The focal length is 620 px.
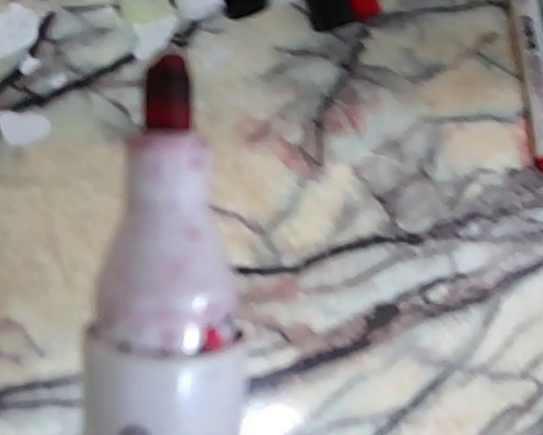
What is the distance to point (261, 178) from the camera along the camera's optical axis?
21.0 centimetres

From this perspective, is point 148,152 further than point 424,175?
No

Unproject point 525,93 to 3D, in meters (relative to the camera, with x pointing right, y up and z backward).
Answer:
(0.135, 0.061, -0.296)

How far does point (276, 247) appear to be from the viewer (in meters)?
0.21

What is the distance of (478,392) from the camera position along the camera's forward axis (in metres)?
0.26

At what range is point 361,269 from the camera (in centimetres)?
22.9

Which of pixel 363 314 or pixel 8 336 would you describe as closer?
pixel 8 336

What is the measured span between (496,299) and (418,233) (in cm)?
6.1

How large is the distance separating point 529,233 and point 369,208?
0.11 meters

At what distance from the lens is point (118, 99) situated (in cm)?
18.5

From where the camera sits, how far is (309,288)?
0.22m

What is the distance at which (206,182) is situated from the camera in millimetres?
53

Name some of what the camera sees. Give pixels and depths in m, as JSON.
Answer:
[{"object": "red marker", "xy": [166, 367], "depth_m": 0.048}]

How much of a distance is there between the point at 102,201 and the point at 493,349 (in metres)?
0.19

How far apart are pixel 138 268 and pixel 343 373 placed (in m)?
0.19

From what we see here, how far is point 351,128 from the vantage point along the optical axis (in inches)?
9.11

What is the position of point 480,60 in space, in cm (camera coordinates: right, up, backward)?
(10.4, 7.3, -27.8)
